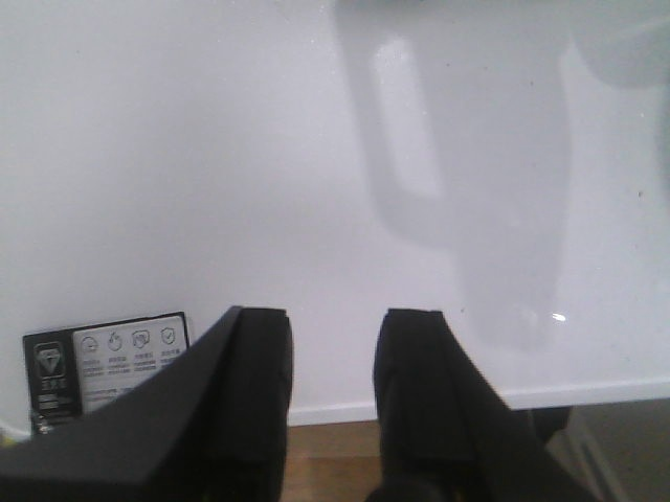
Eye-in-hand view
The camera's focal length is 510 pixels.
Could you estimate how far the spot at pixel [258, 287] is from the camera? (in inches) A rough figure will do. 13
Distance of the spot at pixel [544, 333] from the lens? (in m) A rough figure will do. 0.27
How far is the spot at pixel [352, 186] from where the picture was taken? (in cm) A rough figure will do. 30
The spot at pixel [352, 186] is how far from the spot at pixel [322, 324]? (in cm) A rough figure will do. 8
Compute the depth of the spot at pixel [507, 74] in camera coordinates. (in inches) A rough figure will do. 11
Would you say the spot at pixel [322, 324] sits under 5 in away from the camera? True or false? False.
